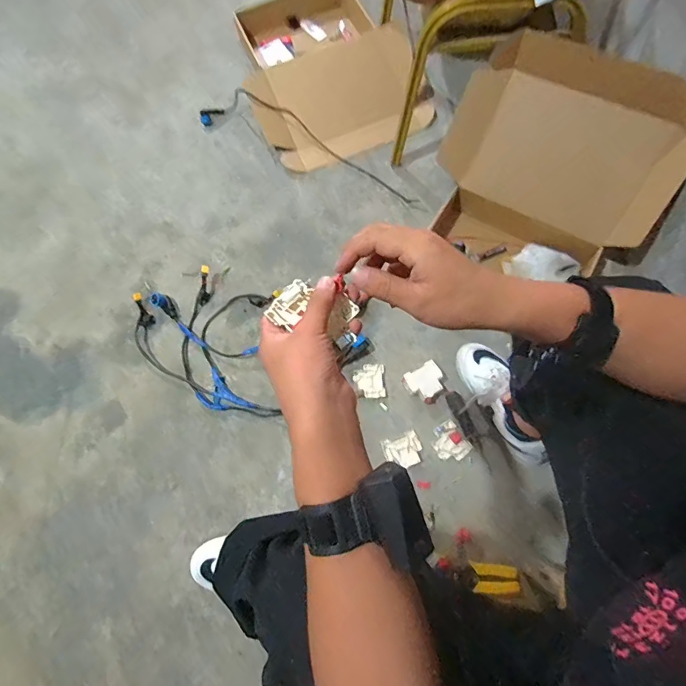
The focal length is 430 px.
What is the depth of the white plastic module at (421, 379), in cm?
92.5
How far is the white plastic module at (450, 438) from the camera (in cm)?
89.9
